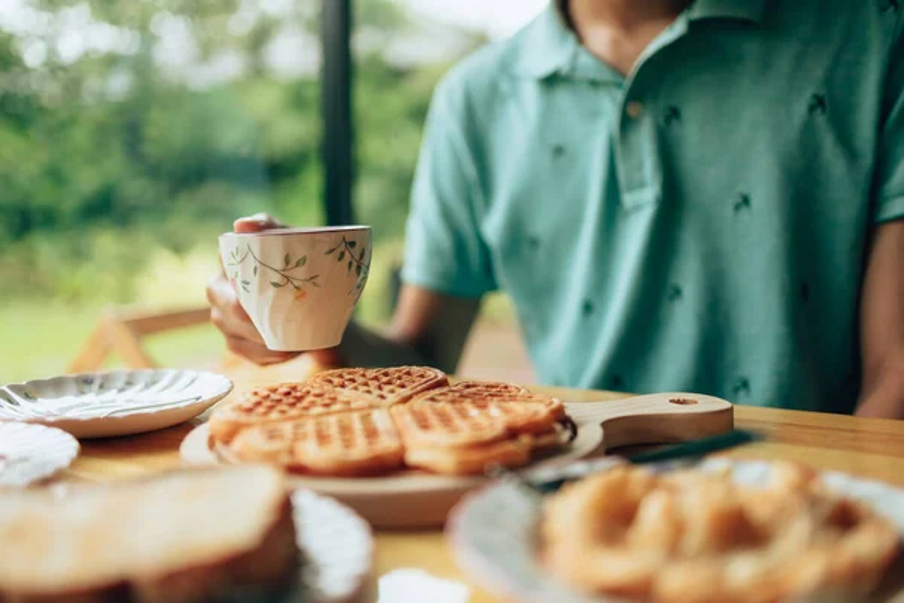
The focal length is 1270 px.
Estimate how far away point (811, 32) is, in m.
1.016
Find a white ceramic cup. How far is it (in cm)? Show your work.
Pixel: (299, 281)
Endpoints: (226, 275), (365, 282)
Apparent size = √((365 − 226)² + (282 − 275)²) = 139 px
Real size ≈ 7.8 cm
Distance from the camera = focal length × real size / apparent size = 1270 × 7.8 / 139 = 71.3 cm
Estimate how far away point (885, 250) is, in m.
0.995
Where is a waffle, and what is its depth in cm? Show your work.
Pixel: (387, 424)
Endpoints: (210, 427), (565, 418)
Apparent size = √((565 − 210)² + (427 − 418)²) = 355 px
Real size ≈ 18.5 cm
Distance from the camera = focal length × real size / apparent size = 1270 × 18.5 / 355 = 66.2 cm
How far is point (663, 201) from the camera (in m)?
1.036
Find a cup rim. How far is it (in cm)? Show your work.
Pixel: (297, 231)
Endpoints: (220, 235), (369, 226)
Apparent size = √((369 − 220)² + (235 − 226)²) = 149 px
Real size ≈ 8.4 cm
Distance from the camera = focal length × real size / apparent size = 1270 × 8.4 / 149 = 71.6 cm
